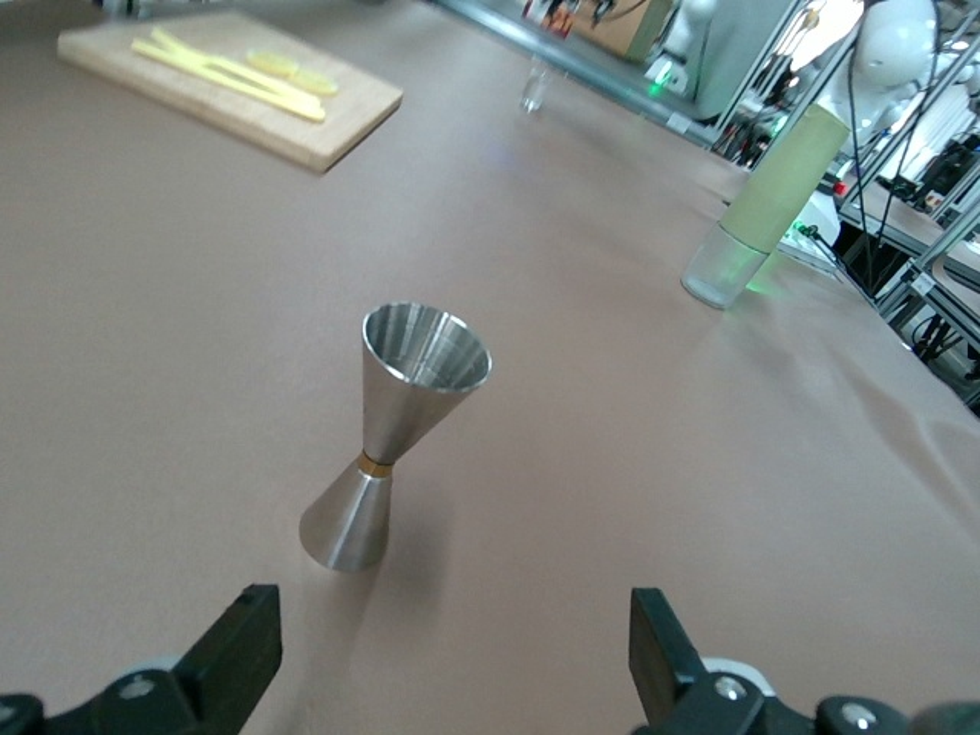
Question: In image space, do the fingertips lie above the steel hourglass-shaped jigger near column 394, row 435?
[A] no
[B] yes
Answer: [A]

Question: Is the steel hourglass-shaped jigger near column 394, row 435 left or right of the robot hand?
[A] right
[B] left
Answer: [B]

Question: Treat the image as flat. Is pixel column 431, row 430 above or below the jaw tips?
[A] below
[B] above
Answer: [B]

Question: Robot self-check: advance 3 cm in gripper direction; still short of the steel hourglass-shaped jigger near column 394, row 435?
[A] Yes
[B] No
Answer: [A]

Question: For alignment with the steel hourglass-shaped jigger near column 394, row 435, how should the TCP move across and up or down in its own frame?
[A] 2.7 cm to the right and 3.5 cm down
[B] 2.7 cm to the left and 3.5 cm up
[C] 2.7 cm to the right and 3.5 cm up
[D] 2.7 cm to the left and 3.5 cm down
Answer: [B]

